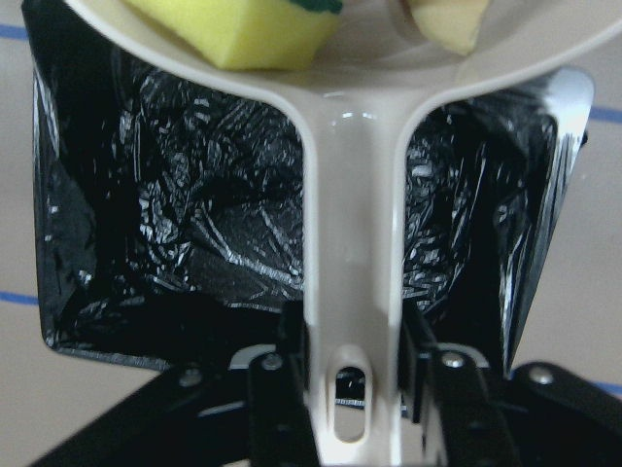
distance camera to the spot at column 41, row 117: 29.7 cm
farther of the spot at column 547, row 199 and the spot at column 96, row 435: the spot at column 547, row 199
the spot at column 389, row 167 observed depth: 13.1 cm
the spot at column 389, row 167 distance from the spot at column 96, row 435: 9.7 cm
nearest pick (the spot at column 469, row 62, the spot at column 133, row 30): the spot at column 133, row 30
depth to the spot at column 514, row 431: 10.1 cm
